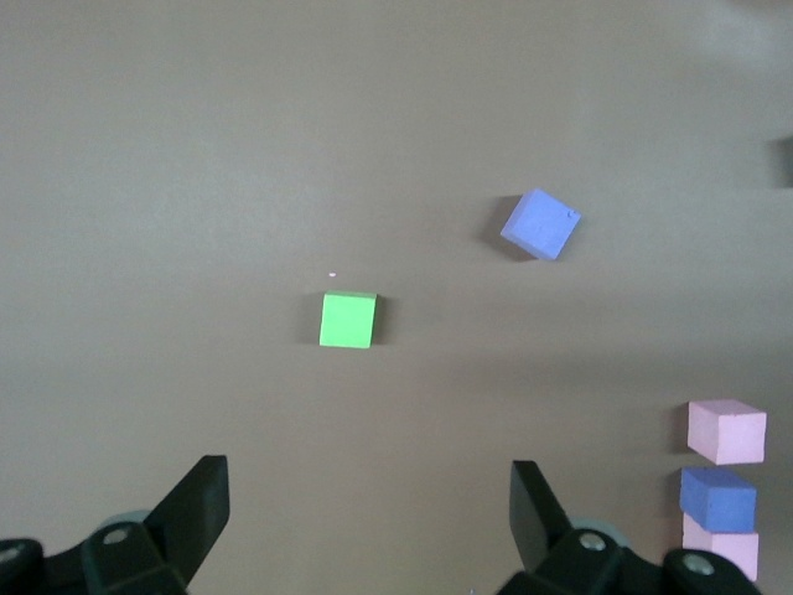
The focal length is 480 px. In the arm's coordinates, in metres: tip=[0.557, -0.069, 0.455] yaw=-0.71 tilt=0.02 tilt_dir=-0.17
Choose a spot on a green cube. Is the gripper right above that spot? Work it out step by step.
Green cube: pixel (348, 312)
Going straight down, the gripper lands at: (386, 323)
Offset right in the picture ~ -0.042 m
Offset up in the picture ~ 0.020 m
Picture right, in the arm's axes = (cos(yaw), sin(yaw)) = (cos(-0.71), sin(-0.71)) = (0.758, -0.652)
Picture up, in the arm's axes = (-sin(yaw), cos(yaw)) = (0.652, 0.758)
Move = offset right * picture right + offset up * picture up = -0.042 * (0.758, -0.652) + 0.020 * (0.652, 0.758) = (-0.019, 0.043) m
New position = tip + move = (0.557, -0.069) + (-0.019, 0.043) = (0.538, -0.026) m
Distance to move = sqrt((-0.019)**2 + 0.043**2) = 0.047 m
Lined up (within 0.02 m)? 0.047 >= 0.02, so no
